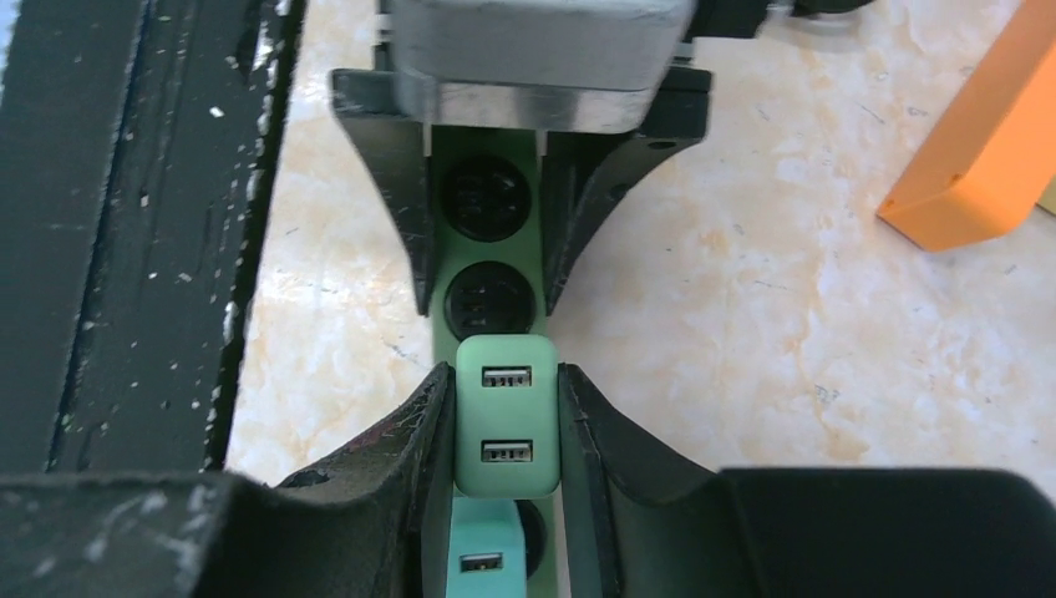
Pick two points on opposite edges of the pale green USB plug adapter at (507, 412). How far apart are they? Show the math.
Actual span ≈ 3.9 cm
Edges: (507, 335), (507, 497)
Apparent span = 497 − 335 = 162 px
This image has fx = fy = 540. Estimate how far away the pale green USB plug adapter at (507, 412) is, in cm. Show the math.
Distance from the camera = focal length × actual span / apparent span = 540 × 3.9 / 162 = 13.0 cm
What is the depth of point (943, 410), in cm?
25.4
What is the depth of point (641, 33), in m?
0.074
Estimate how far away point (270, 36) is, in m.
0.256
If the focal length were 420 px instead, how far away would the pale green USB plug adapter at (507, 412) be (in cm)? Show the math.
Distance from the camera = focal length × actual span / apparent span = 420 × 3.9 / 162 = 10.1 cm
